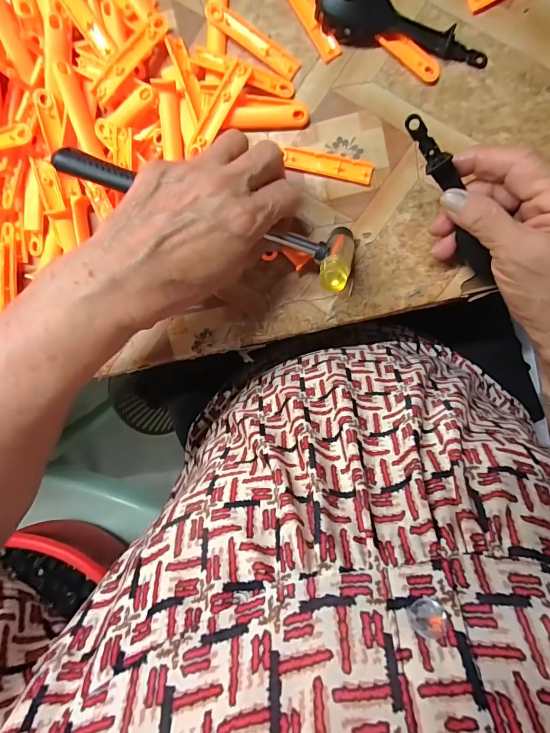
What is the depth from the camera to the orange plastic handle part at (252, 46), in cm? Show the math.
Edges: (205, 5), (296, 73)
Real span parallel to the image plane ≈ 8.3 cm
Apparent span = √((296 − 205)² + (73 − 5)²) = 114 px
Focal length ≈ 380 px
Depth = focal length × real span ÷ apparent span = 380 × 8.3 ÷ 114 = 27.7 cm
